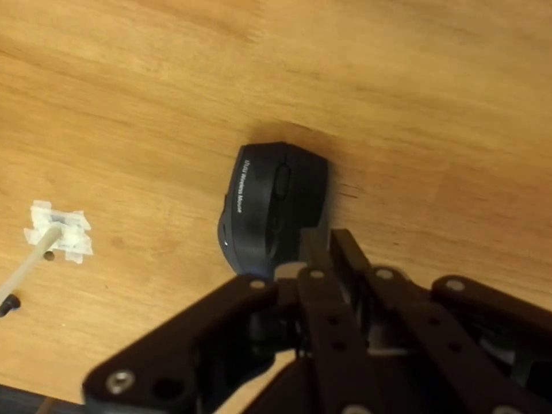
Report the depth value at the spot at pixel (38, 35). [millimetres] Somewhere near 231 mm.
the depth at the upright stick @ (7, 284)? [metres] That's 0.240 m.
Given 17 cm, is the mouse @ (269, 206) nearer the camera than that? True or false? False
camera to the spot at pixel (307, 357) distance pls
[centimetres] It's 9.3 cm away.
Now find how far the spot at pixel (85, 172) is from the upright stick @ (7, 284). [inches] That's roughly 3.2 in.
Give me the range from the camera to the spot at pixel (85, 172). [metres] 0.267 m, roughly.
